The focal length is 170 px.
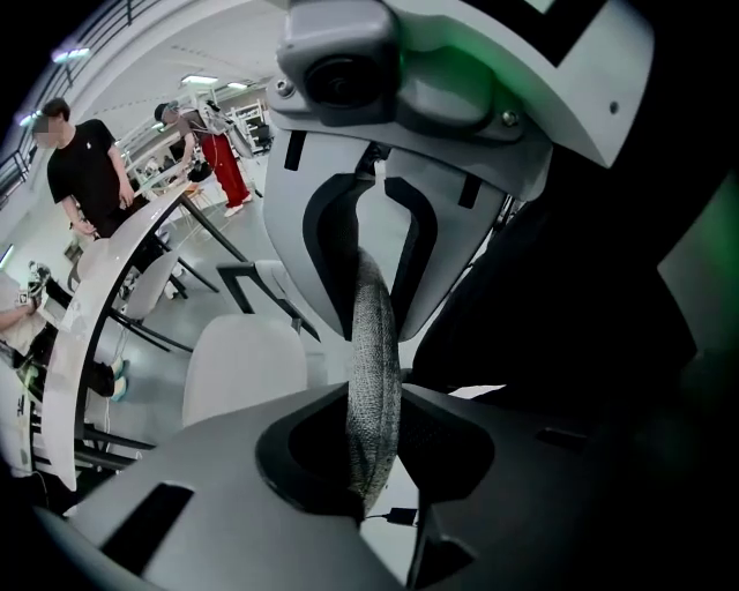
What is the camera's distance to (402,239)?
1.46m

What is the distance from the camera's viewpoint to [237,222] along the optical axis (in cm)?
163.9

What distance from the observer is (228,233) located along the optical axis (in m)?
1.52
